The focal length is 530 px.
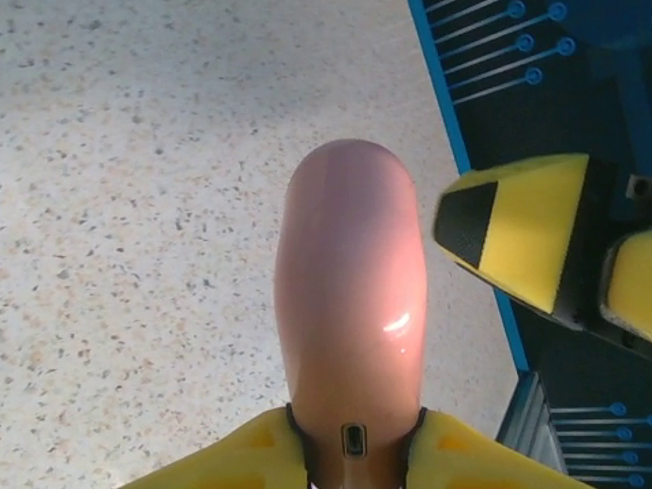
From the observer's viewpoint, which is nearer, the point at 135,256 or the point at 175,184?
the point at 135,256

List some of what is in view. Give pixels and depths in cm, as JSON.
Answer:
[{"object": "pink charging case", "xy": [351, 293], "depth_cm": 6.7}]

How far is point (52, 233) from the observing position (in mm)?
211

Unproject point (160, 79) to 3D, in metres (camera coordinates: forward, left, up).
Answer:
(0.269, 0.082, 0.082)

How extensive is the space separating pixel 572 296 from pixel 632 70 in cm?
45.6

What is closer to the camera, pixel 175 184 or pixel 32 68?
pixel 32 68

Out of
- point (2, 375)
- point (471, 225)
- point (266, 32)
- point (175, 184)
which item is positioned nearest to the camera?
point (471, 225)

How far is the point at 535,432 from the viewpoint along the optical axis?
2.085 feet

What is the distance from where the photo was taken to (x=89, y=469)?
0.20m

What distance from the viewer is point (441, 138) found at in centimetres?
56.0

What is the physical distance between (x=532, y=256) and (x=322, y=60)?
10.67 inches

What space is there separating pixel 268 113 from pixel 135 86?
9.4 cm

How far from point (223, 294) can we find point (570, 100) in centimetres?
47.0

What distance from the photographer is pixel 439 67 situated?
0.62m

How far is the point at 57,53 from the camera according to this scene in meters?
0.23

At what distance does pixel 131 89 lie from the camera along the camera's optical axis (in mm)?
254

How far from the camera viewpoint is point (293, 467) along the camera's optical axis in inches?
2.79

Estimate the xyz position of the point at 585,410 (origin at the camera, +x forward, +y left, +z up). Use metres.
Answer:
(0.670, -0.338, -0.217)
